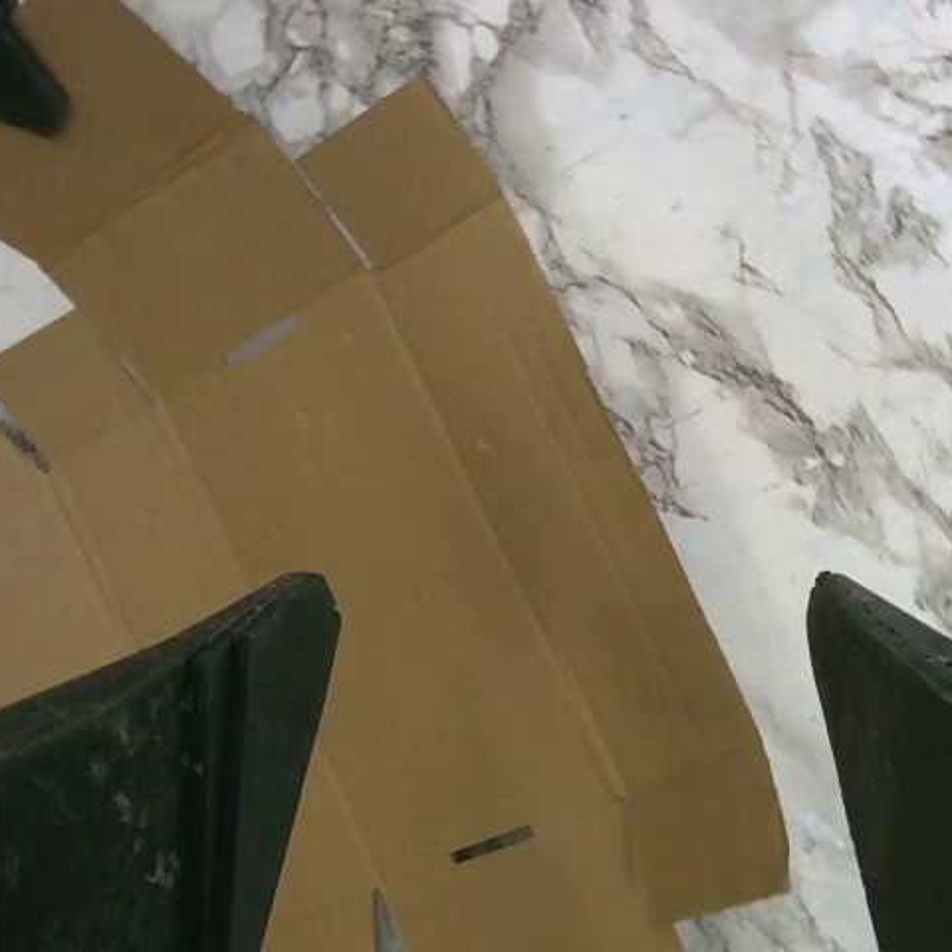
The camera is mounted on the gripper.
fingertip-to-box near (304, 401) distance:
165 mm
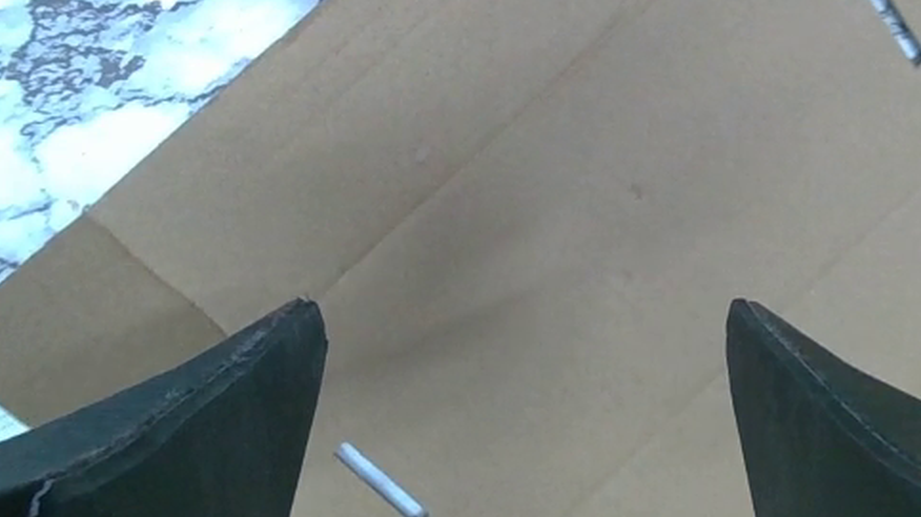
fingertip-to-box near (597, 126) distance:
68 mm
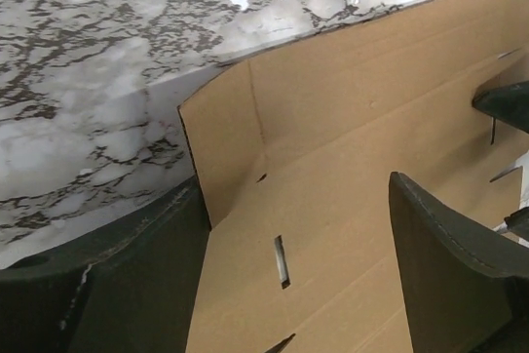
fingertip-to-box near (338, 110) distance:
49 mm
